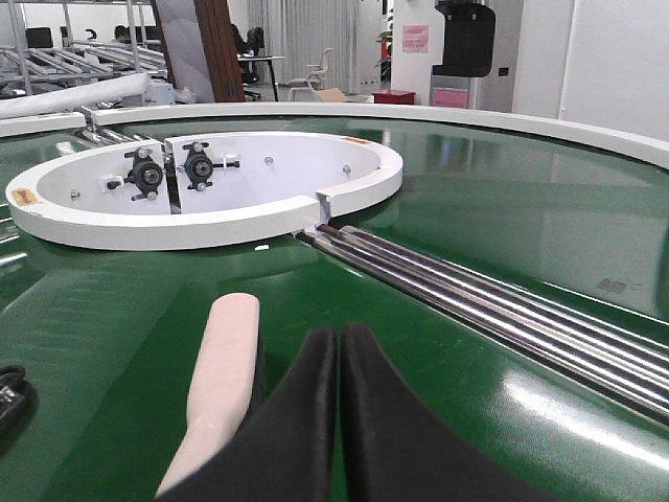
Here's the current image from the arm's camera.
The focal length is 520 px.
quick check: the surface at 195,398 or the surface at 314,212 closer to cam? the surface at 195,398
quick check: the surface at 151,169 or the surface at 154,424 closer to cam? the surface at 154,424
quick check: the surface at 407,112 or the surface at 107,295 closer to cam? the surface at 107,295
